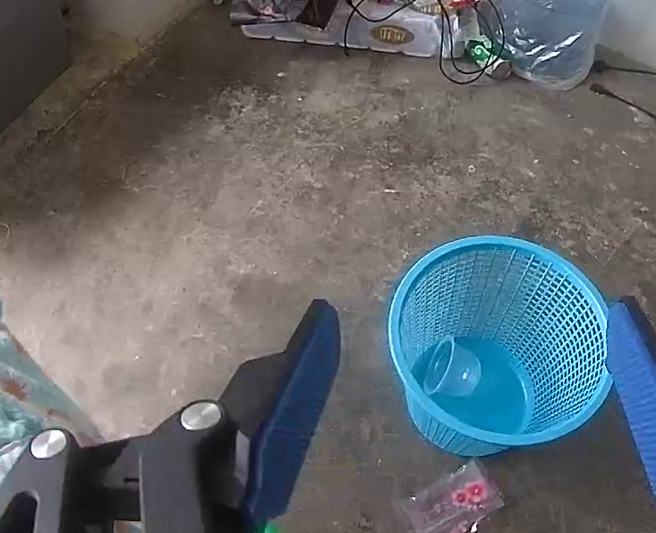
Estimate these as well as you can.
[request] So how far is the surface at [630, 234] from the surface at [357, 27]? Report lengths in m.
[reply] 0.710
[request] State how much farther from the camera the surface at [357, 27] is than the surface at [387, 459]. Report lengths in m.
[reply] 0.400
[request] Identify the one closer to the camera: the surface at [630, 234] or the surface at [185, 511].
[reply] surface at [185, 511]
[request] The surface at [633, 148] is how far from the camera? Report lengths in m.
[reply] 1.015
